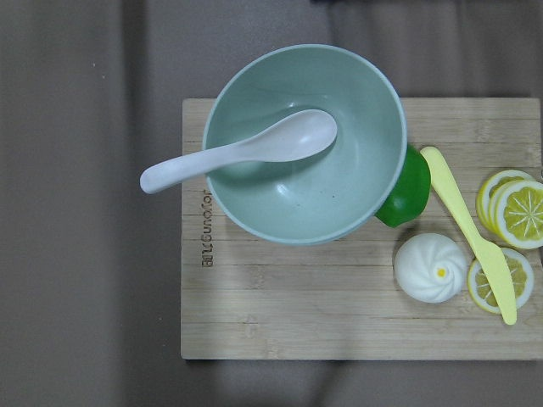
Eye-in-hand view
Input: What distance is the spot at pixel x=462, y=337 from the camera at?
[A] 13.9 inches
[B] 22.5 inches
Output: A
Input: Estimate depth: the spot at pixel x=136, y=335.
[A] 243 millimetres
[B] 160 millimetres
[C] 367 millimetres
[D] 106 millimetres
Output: C
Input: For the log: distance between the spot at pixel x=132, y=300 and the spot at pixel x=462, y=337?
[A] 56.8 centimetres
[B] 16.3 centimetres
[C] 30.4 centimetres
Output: C
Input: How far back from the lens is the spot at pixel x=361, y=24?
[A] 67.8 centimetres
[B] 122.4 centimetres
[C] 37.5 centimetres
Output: C
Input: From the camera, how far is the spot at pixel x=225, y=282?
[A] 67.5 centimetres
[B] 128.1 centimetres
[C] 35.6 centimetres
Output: C
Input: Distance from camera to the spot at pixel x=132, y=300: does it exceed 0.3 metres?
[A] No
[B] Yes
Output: B
